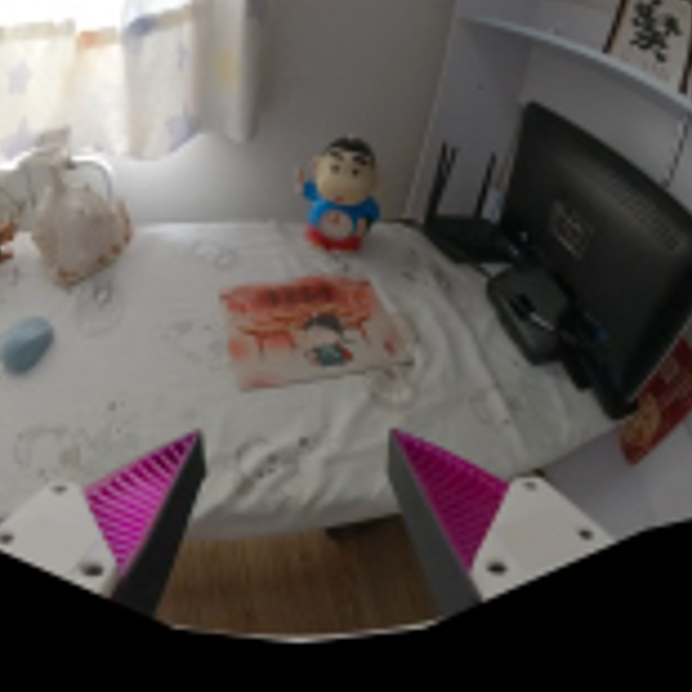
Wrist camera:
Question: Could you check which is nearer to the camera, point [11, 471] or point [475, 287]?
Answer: point [11, 471]

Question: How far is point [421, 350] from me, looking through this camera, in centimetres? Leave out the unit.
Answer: 62.2

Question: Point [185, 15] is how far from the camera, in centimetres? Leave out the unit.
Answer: 51.2

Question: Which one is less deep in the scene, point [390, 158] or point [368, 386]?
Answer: point [368, 386]

